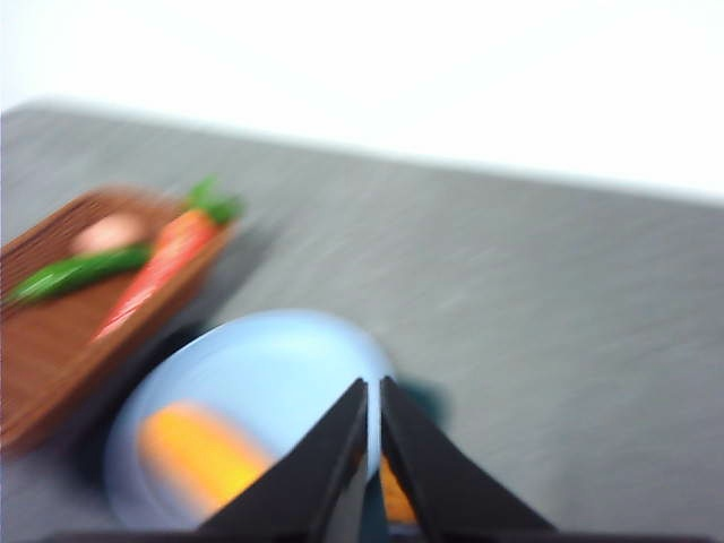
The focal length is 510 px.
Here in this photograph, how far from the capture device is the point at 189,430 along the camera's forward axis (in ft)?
1.206

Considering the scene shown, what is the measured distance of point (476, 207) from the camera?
0.668m

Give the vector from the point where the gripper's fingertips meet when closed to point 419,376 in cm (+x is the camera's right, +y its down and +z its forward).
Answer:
(4.2, 6.6, 33.6)

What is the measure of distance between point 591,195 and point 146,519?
2.041ft

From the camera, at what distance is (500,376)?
45.9 centimetres

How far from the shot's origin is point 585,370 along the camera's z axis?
463 mm

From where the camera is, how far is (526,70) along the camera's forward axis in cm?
63.0

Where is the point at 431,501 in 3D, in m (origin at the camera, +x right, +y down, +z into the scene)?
(0.008, 0.032, 0.070)

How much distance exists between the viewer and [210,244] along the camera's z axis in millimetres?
506

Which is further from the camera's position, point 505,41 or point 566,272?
point 505,41

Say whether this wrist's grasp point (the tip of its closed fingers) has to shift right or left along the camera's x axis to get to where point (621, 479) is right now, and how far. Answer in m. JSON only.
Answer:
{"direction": "right", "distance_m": 0.187}

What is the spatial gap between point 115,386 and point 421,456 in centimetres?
44.0

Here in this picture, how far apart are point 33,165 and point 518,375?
740 millimetres

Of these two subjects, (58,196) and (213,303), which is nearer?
(213,303)

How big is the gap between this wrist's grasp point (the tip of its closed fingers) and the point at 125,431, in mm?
330

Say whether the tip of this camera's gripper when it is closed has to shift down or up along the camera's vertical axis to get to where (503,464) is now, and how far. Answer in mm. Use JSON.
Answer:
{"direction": "down", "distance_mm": 120}

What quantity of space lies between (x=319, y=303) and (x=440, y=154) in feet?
1.073

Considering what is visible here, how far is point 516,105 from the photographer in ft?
2.164

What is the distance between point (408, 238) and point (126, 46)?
56.6 centimetres

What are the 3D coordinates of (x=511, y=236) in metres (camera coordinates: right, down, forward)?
(0.171, -0.040, 0.620)

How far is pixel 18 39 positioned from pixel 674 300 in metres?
1.065

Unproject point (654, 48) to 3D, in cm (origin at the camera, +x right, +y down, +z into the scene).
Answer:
(31.6, -24.8, 57.1)

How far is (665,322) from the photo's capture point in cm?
50.8

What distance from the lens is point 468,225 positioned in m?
0.637

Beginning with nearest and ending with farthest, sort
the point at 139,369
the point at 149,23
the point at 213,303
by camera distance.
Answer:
1. the point at 139,369
2. the point at 213,303
3. the point at 149,23

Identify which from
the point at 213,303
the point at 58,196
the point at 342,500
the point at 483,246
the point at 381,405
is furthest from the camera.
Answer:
the point at 58,196

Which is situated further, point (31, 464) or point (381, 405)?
point (31, 464)
